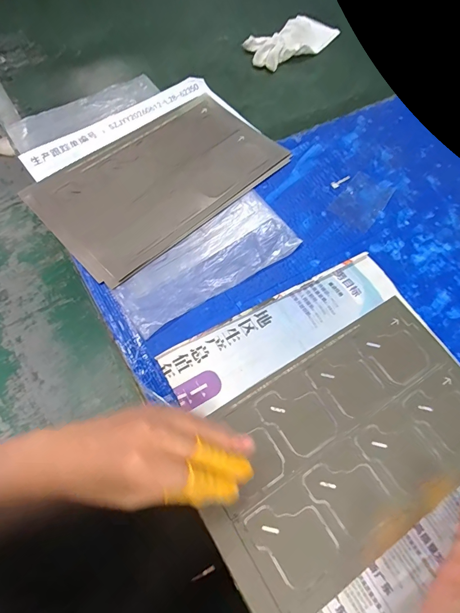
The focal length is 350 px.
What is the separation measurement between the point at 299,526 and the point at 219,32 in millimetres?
777

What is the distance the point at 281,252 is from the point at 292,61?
392 millimetres

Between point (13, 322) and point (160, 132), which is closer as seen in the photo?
point (160, 132)

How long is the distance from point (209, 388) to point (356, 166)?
0.37 m

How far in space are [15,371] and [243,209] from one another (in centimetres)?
101.3

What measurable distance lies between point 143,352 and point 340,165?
1.201ft

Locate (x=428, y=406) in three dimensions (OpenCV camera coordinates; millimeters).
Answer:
(199, 100, 348)

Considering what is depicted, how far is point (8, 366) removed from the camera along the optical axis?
1101mm

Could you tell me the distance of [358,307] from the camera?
1.278ft

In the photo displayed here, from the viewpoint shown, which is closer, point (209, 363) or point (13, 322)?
point (209, 363)

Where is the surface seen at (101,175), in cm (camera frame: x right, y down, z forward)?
(-16.7, -17.1, 45.3)

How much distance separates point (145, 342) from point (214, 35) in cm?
59.1

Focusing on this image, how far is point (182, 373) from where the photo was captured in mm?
349

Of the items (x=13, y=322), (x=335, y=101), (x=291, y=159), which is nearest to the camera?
(x=291, y=159)

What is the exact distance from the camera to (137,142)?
477 mm

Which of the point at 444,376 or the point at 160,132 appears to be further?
the point at 160,132

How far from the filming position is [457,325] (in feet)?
1.27

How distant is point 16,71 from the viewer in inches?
21.32

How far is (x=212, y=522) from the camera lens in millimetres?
298

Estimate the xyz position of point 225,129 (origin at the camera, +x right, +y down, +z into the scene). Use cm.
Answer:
(-0.7, -25.3, 49.7)

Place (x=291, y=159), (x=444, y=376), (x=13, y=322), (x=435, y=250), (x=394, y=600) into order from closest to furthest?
(x=394, y=600) < (x=444, y=376) < (x=435, y=250) < (x=291, y=159) < (x=13, y=322)

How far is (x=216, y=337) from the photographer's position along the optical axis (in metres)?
0.37

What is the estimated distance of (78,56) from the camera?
57.6 cm
